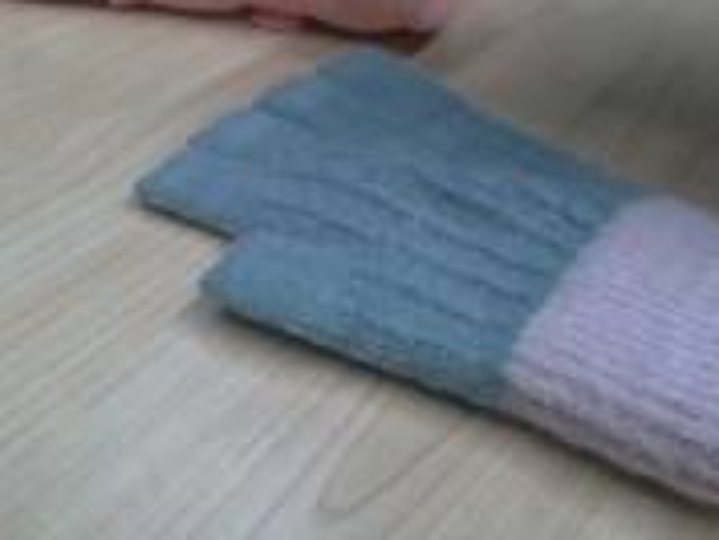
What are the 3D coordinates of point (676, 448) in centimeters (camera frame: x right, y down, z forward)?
(5.4, 3.1, 16.1)

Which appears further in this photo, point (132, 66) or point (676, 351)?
point (132, 66)

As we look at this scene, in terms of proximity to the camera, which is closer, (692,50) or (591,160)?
(591,160)

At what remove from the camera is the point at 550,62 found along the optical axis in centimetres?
31.2

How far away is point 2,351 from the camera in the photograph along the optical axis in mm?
177

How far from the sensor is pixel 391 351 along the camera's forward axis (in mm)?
178

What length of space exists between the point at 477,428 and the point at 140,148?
0.409ft

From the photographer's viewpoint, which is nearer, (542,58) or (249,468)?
(249,468)

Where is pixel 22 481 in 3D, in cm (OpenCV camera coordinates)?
(-6.0, 3.8, 15.3)

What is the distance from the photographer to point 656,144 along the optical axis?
27.4cm

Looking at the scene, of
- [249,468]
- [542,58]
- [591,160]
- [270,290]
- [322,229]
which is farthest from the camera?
[542,58]

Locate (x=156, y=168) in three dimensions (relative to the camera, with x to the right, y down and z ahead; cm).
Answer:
(-5.3, -2.6, 22.3)

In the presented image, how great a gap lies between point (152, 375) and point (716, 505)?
10.8 cm

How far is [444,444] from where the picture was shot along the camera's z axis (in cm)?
17.2

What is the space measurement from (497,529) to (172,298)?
0.276 ft

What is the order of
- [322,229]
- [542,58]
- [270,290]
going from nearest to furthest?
[270,290] → [322,229] → [542,58]

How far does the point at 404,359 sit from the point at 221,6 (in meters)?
0.182

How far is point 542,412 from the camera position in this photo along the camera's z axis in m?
0.170

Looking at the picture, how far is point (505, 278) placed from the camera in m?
0.193

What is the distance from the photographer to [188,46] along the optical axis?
11.64 inches

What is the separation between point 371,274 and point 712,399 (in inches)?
2.74

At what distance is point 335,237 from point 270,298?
2.8 cm

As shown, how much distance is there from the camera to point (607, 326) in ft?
0.584
